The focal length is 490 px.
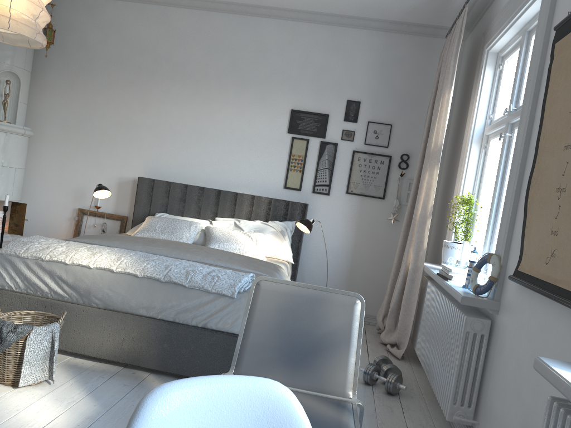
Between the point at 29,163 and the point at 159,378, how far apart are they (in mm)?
3440

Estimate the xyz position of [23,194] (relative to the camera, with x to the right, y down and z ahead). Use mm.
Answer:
(-2728, -295, 5151)

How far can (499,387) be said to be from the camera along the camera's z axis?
224 cm

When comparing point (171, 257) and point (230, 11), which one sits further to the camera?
point (230, 11)

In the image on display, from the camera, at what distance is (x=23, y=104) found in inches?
186

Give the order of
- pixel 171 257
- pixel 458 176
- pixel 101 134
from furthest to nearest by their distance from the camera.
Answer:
1. pixel 101 134
2. pixel 458 176
3. pixel 171 257

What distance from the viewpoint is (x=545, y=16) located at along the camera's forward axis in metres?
2.39

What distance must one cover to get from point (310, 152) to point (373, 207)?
2.63 ft

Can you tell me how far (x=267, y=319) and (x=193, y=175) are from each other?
132 inches

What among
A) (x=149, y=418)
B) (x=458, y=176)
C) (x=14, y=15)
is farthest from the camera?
(x=458, y=176)

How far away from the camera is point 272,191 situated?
4.82m

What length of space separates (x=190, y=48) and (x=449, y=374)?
12.6ft

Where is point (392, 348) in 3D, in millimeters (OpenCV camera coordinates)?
(850, 995, 3936)

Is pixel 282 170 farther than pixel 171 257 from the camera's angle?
Yes

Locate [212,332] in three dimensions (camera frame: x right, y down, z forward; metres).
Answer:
(-0.40, 0.59, 2.67)

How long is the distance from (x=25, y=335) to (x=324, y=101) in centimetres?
334

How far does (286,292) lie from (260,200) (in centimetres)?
291

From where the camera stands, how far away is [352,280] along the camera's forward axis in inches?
187

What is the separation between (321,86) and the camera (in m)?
4.72

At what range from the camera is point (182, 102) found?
4.90 m

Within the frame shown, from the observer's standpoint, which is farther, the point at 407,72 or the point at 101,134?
the point at 101,134

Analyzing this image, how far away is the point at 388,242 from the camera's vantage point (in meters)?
4.70

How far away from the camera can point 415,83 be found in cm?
461
